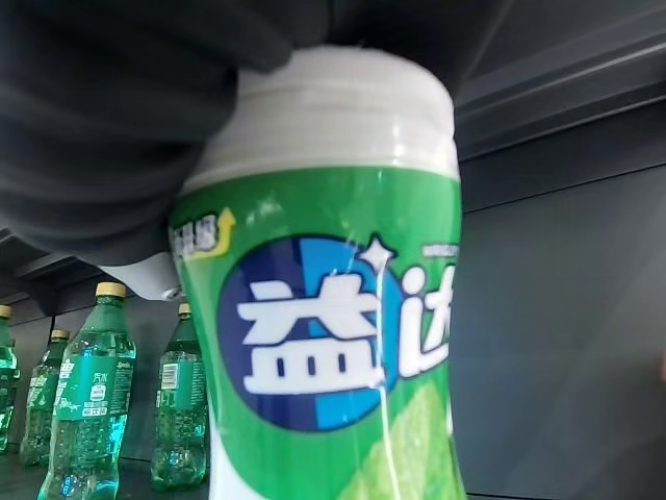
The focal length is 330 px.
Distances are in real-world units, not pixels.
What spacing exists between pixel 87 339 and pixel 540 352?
451 mm

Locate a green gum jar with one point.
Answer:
[333, 344]

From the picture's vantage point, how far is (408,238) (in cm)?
6.2

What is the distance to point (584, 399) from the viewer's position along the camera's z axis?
0.290m

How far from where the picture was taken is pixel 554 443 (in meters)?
0.293

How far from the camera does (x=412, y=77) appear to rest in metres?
0.059

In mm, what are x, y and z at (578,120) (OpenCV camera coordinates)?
(251, -141, 316)

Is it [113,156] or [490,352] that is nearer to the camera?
[113,156]

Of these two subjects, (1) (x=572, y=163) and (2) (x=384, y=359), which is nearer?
(2) (x=384, y=359)

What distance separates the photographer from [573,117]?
31.4 cm

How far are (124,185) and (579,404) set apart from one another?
0.379 meters

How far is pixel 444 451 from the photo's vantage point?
0.236ft

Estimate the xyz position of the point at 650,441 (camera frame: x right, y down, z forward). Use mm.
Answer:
(270, 141, 260)

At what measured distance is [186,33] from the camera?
0.148ft

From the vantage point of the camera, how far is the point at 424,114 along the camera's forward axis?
0.206 ft

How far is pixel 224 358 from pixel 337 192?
1.51 inches

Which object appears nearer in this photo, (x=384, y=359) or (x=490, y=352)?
(x=384, y=359)

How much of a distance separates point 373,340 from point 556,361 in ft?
1.077
